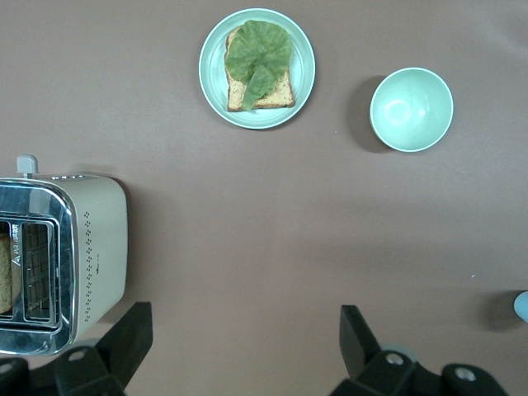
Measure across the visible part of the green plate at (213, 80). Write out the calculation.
Real size ≈ 19.9 cm
Edges: (199, 68), (314, 68)
Size in the image = 314 - 199 = 115 px
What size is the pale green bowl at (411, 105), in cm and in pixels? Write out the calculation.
Real size ≈ 13.7 cm
Edges: (411, 68), (411, 151)
Size in the image = 151 - 68 = 83 px
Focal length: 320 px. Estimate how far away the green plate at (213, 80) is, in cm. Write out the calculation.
Distance = focal length * real size / size in the image = 320 * 19.9 / 115 = 55.4 cm
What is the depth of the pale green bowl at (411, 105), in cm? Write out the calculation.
Distance = focal length * real size / size in the image = 320 * 13.7 / 83 = 52.8 cm
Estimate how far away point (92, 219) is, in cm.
46.9
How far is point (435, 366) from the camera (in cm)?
63.3
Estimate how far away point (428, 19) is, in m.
0.553
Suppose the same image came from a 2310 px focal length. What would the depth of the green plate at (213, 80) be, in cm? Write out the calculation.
Distance = focal length * real size / size in the image = 2310 * 19.9 / 115 = 399.7 cm
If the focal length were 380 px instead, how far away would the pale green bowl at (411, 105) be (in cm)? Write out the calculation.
Distance = focal length * real size / size in the image = 380 * 13.7 / 83 = 62.7 cm
